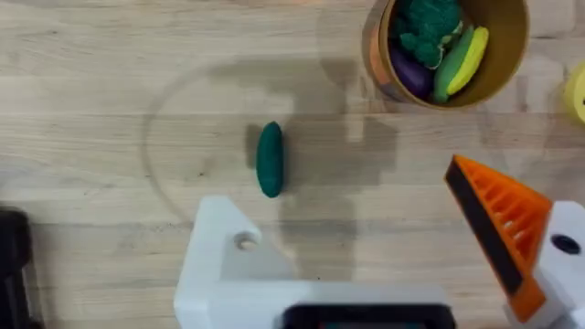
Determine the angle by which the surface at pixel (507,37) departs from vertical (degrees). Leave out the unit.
10

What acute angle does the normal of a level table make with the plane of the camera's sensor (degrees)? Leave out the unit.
85

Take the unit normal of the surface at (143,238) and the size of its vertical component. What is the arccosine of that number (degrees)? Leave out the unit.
0

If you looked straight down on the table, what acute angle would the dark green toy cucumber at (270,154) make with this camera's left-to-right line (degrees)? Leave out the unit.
90

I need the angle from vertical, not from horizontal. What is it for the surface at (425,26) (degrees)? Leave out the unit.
81

